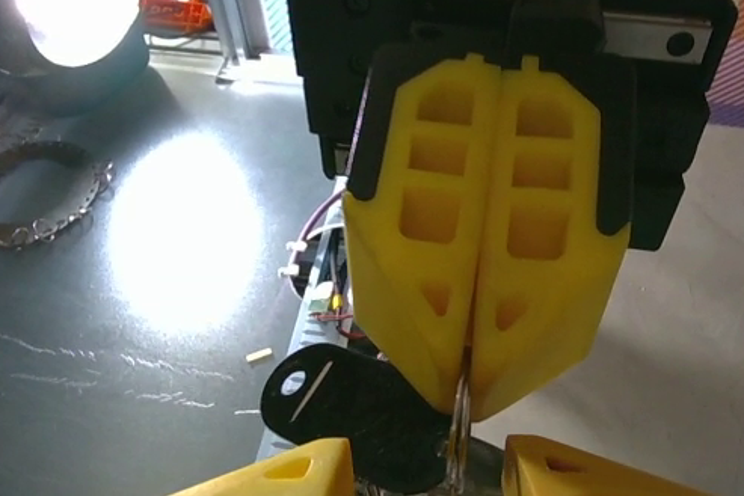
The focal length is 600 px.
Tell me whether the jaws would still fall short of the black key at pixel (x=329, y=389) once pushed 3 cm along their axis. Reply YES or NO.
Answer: NO
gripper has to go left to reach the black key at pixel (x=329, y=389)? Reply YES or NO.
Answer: YES
